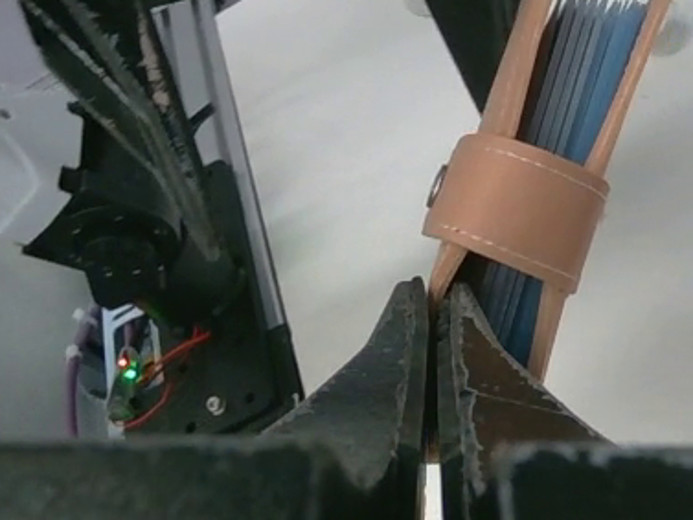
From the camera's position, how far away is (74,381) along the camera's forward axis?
1.809ft

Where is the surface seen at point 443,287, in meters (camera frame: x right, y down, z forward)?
(0.017, 0.005, 0.139)

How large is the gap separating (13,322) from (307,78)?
277 mm

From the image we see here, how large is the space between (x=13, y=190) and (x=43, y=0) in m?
0.214

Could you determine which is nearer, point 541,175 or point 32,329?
point 541,175

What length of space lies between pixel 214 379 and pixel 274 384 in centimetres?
4.2

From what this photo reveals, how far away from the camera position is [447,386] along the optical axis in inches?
3.83

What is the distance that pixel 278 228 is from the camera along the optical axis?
538mm

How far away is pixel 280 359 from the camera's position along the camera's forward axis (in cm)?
48.2

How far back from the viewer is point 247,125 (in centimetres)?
59.8

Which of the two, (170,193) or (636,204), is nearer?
(170,193)

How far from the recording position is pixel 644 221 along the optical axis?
416mm

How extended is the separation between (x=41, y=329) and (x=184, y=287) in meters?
0.172

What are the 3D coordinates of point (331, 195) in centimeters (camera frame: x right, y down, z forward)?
(-0.8, -4.3, 52.8)

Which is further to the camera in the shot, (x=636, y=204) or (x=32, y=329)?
(x=32, y=329)

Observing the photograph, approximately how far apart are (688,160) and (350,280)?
0.688 feet

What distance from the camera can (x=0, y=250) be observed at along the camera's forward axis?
0.656m

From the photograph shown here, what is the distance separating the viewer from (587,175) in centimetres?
13.7

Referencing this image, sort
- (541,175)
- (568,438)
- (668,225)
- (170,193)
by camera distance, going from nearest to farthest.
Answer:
(568,438) → (541,175) → (170,193) → (668,225)

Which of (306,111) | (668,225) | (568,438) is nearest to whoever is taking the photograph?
(568,438)

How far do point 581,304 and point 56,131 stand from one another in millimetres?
280

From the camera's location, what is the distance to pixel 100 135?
16.25 inches

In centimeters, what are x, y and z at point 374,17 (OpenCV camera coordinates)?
(2.2, -18.3, 59.1)
